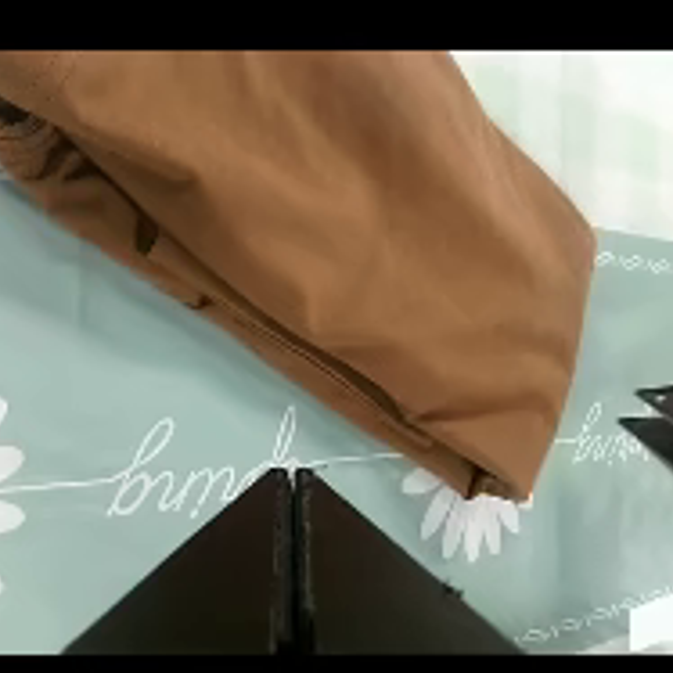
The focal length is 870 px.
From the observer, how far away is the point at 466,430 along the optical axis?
0.42 m

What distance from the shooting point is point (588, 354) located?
548 mm

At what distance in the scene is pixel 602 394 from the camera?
55.8cm

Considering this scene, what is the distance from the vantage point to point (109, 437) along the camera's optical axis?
32.8cm

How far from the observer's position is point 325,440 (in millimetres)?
402

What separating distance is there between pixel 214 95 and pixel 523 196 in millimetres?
197

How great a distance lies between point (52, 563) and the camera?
1.023 feet

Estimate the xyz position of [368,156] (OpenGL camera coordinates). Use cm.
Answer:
(1.4, 7.6, -37.1)

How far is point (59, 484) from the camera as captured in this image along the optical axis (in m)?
0.31

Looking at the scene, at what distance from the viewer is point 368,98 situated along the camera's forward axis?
14.17 inches

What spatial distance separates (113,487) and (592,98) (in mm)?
392

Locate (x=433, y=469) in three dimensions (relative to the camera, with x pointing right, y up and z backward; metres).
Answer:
(0.050, -0.068, -0.444)

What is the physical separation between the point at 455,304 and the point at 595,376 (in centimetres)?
18.4

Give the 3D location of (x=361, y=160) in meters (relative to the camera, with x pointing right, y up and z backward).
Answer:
(0.011, 0.075, -0.370)

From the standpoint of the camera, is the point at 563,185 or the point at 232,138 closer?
the point at 232,138

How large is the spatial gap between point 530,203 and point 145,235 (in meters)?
0.22

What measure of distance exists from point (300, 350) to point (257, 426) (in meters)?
0.04

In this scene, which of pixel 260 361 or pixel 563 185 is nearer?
pixel 260 361

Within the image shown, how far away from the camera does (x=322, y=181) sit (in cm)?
36.0

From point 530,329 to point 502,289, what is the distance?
0.03 m
